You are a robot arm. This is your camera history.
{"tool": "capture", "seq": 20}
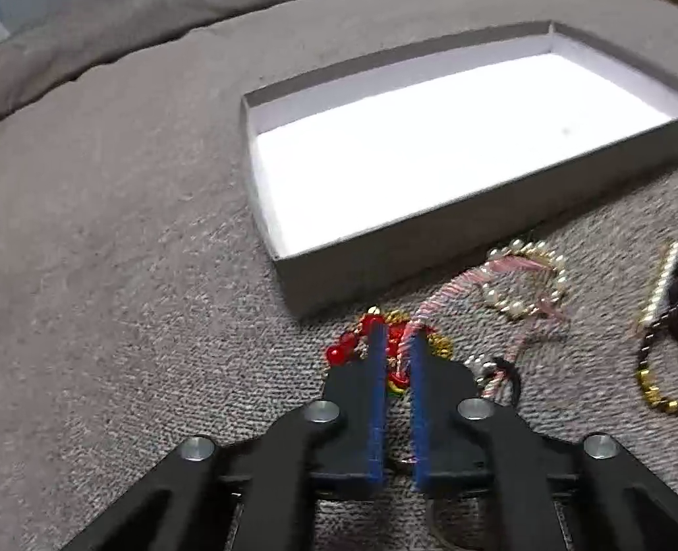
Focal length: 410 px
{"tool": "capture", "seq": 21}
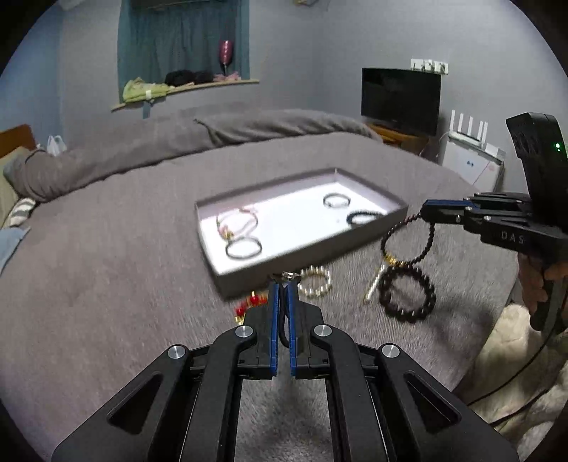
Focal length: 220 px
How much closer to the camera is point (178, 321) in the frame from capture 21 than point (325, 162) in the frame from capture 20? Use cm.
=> 5.9 cm
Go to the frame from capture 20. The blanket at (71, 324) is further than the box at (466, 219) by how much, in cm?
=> 5.6 cm
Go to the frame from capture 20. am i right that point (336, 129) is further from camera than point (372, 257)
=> Yes
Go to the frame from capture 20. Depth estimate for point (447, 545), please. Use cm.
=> 11.5 cm
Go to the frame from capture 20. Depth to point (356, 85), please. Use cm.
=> 29.1 cm
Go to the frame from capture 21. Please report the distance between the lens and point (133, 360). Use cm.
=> 14.6 cm
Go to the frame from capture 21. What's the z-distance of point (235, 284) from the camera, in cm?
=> 21.1 cm
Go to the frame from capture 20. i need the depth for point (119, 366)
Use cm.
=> 17.8 cm
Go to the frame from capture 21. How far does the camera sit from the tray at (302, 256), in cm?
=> 23.1 cm
